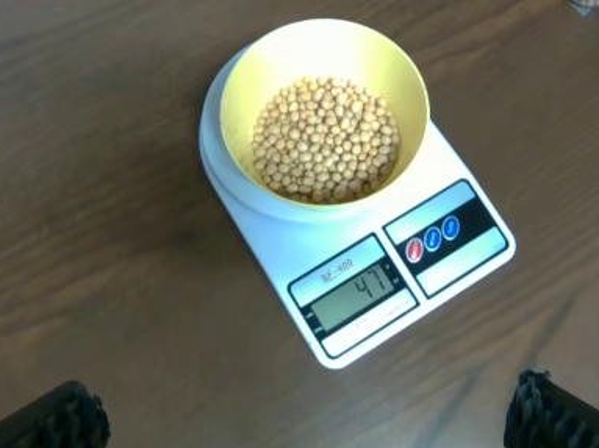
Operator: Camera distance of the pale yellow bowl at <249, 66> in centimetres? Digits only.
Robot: 30.8
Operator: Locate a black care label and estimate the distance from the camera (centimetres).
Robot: Not in this picture
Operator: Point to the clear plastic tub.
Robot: Not visible
